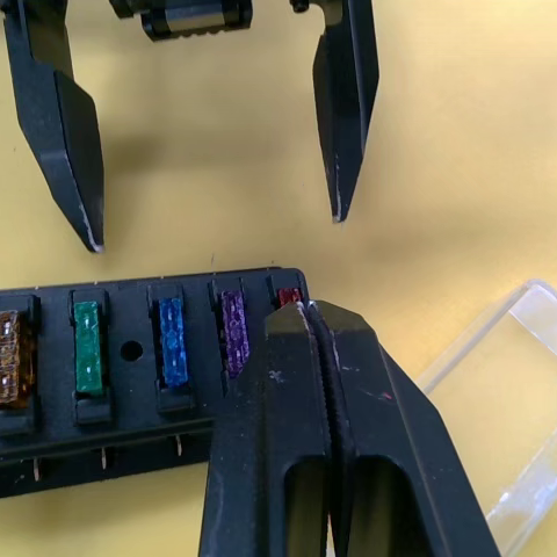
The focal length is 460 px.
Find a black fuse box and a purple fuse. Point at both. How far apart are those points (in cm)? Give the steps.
Black fuse box: at (59, 435), depth ≈ 9.4 cm
Purple fuse: at (232, 301), depth ≈ 10.9 cm
Gap across the image ≈ 4.4 cm
Depth gap = 10.9 - 9.4 = 1.5 cm
Total distance = sqrt(gap across the image^2 + depth gap^2) = sqrt(4.4^2 + 1.5^2) = 4.6 cm
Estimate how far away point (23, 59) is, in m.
0.12
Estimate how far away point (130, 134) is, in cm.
15.3
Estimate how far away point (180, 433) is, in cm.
9.8
